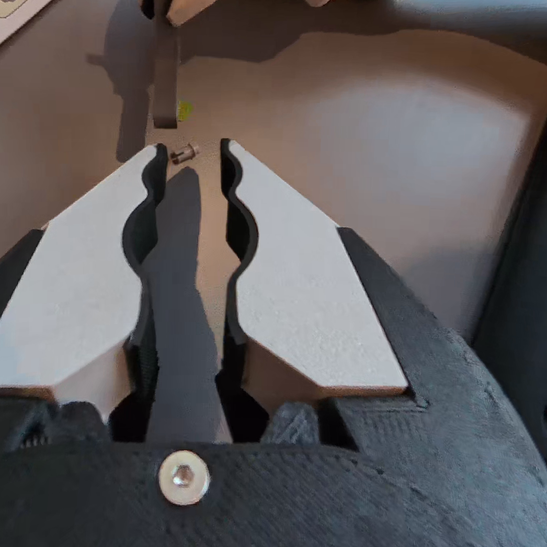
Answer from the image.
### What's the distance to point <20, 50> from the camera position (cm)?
13.4 cm

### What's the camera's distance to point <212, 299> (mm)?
167 mm

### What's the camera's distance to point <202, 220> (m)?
0.167 m

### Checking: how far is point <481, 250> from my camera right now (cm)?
23.2 cm

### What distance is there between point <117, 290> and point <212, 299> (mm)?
89 mm

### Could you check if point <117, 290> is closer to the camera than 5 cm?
Nope

